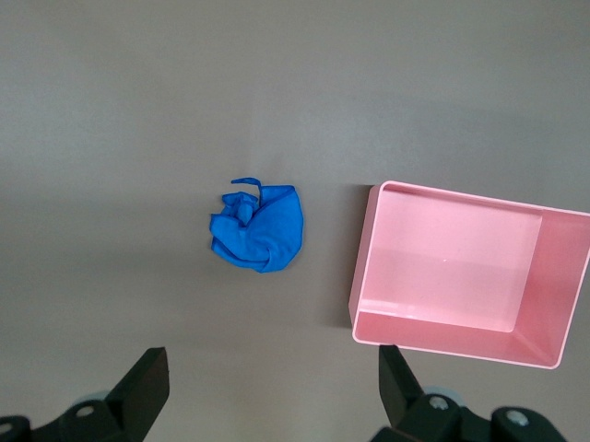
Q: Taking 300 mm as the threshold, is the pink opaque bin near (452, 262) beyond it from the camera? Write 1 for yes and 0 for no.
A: 1
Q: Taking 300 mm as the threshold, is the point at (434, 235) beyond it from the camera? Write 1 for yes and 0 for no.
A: 1
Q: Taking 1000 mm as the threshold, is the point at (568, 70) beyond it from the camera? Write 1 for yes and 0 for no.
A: 0
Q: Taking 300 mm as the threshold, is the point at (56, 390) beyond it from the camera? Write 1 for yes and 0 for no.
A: 1
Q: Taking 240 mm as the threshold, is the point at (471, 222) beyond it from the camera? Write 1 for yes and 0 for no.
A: 1
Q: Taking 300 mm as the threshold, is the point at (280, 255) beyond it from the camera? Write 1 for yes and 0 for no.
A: 1
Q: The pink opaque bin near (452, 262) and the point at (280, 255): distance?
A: approximately 296 mm
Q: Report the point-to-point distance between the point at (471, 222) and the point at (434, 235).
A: approximately 66 mm
